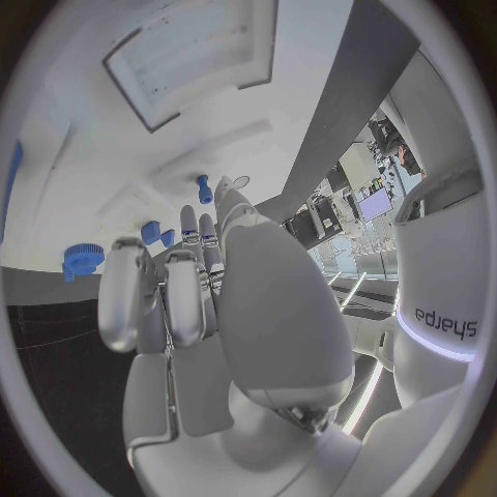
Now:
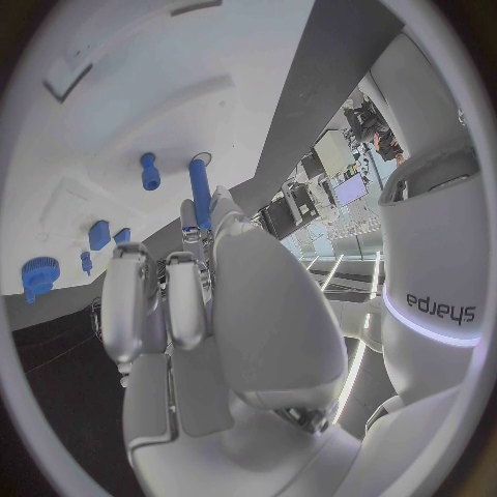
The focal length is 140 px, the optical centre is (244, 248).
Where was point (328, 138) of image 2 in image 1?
[353, 150]
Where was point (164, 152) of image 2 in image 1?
[214, 175]
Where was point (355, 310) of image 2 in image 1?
[372, 327]
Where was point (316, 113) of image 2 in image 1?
[337, 140]
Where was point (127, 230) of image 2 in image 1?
[173, 231]
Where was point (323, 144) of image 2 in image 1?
[348, 156]
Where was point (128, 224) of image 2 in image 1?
[174, 226]
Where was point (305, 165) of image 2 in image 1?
[330, 178]
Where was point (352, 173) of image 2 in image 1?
[377, 187]
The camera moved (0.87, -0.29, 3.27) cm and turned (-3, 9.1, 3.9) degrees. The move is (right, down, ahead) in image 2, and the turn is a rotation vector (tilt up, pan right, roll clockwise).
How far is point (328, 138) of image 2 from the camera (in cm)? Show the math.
Same point in image 1: (353, 150)
Lens distortion: too large to triangulate
Depth ≈ 174.1 cm
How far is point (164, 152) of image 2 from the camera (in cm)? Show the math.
Same point in image 1: (214, 175)
Lens distortion: too large to triangulate
Depth ≈ 8.9 cm
